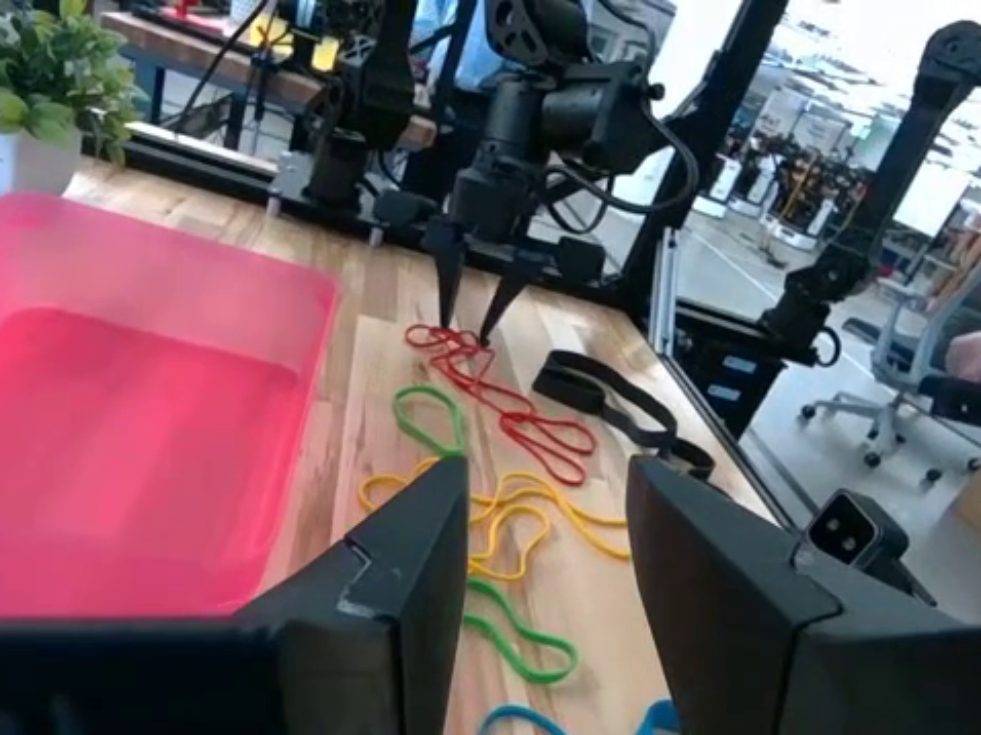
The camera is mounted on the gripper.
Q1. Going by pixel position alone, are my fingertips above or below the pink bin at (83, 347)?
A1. Below

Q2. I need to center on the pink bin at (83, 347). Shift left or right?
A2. Left

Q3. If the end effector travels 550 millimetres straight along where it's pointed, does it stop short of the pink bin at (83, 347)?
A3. No

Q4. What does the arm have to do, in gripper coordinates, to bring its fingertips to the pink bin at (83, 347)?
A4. Left by 252 millimetres, down by 59 millimetres, forward by 265 millimetres

